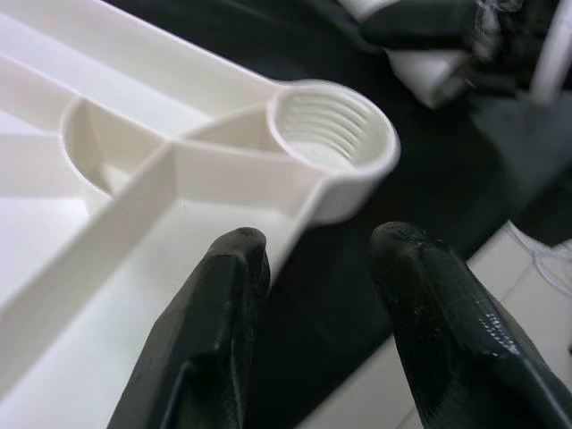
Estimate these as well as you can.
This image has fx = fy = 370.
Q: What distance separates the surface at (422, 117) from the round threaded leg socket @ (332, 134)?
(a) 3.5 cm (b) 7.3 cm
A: b
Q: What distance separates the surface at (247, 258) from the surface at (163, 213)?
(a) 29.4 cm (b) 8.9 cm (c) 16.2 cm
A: b
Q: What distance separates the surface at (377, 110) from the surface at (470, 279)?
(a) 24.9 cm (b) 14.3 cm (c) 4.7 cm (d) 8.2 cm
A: b
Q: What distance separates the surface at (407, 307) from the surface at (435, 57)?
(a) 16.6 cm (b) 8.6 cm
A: a
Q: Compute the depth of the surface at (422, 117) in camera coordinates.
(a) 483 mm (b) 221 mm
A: b
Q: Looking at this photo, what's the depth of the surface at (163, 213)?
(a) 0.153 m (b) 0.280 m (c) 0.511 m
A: a
